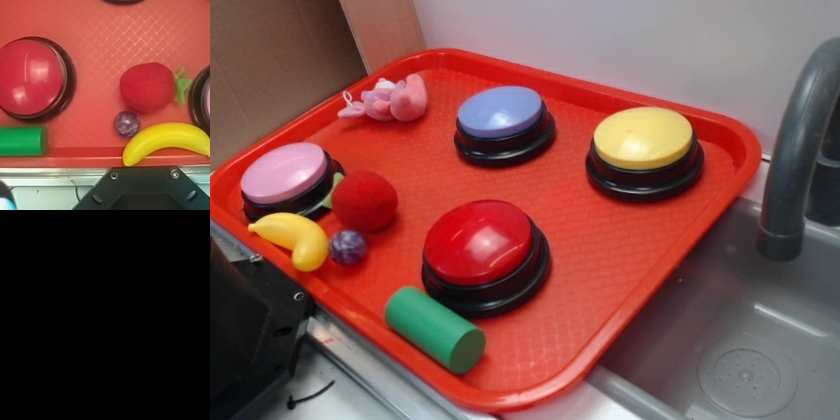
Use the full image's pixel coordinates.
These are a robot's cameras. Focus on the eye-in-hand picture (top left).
Determine the distance from the red tray located at x=120, y=28 to the yellow banana located at x=168, y=141.
Answer:
~12.5 centimetres
Straight-line distance, pixel x=61, y=134 to the red button located at x=29, y=78?
Answer:
~6.9 centimetres
How distant is the green cylinder located at x=13, y=140 from the fuzzy red ball located at x=148, y=85?
Answer:
~13.4 centimetres
distance from pixel x=45, y=139 to pixel x=86, y=118?
Answer:
~4.6 centimetres
The green cylinder located at x=13, y=140 is how far from the camera?
Answer:
~25.8 centimetres
Along the viewing direction, how far away is pixel x=116, y=142?
Answer:
~28.0 centimetres
